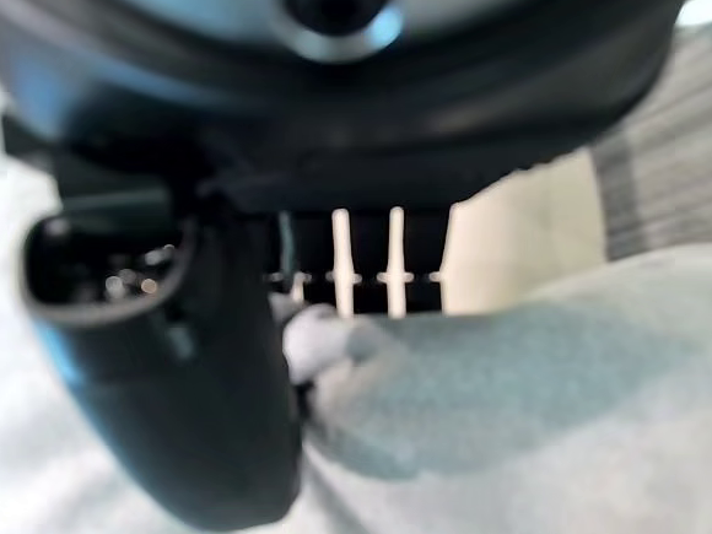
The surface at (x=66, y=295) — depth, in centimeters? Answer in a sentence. The z-distance from the camera to the surface at (x=66, y=295) is 6.2 cm.
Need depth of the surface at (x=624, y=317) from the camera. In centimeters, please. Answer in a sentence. Along the camera's viewing axis, the surface at (x=624, y=317) is 12.3 cm out.
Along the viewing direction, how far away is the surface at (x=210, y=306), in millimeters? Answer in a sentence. The surface at (x=210, y=306) has a depth from the camera of 67 mm.
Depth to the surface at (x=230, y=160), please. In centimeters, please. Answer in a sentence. The surface at (x=230, y=160) sits 6.2 cm from the camera.
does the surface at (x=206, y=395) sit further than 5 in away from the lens no
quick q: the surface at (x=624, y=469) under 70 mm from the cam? no
